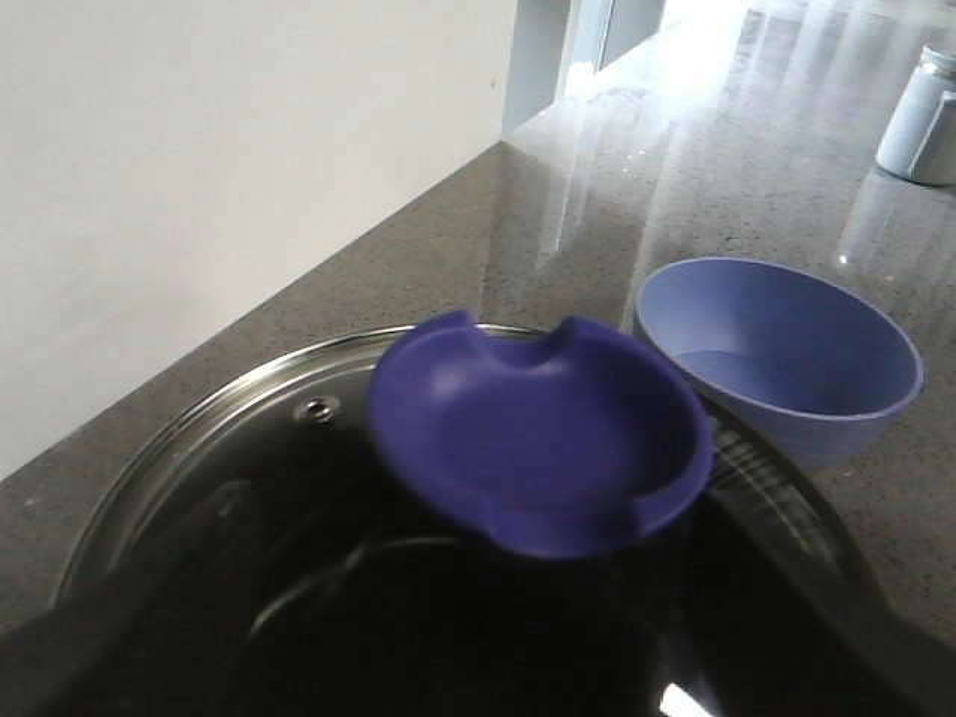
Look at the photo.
Prompt: Could you tell me how far to the left or right the blue bowl near column 817, row 369 is from the fingers? Roughly is fine.
Response: 207 mm right

Prompt: If the hand keeps moving straight where it points, how far until the fingertips are level with the blue bowl near column 817, row 369? Roughly is fine.
Response: 307 mm

